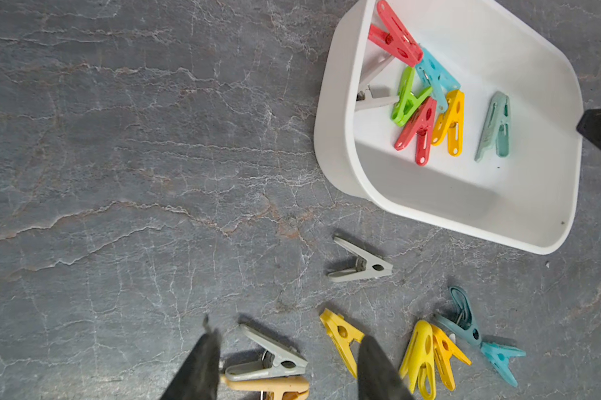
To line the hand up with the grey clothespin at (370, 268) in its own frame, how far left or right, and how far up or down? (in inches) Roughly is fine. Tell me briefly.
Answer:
Move 3 inches right and 4 inches down.
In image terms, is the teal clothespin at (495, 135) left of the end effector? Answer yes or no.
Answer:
no
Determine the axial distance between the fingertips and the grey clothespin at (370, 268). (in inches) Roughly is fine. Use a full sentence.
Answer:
Ignoring sideways offset, the grey clothespin at (370, 268) is ahead of the fingertips along the tool axis by 5 inches.
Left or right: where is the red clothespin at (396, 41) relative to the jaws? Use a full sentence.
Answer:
The lateral correction needed for the red clothespin at (396, 41) is to the right.
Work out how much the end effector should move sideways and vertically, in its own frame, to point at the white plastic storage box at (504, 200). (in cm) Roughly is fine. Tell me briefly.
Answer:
Go 21 centimeters right and 9 centimeters down.
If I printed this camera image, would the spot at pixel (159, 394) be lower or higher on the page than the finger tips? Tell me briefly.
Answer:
The spot at pixel (159, 394) is lower in the camera image.
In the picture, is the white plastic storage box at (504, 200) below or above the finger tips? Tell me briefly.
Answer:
In the picture, the white plastic storage box at (504, 200) is above the finger tips.
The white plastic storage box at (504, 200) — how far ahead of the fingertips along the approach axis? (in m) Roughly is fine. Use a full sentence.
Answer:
The remaining forward travel before the fingers are even with the white plastic storage box at (504, 200) is 0.21 meters.
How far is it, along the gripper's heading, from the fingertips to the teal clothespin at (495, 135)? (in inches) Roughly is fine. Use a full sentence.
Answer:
Along where the gripper points, the separation between its tips and the teal clothespin at (495, 135) is 9 inches.
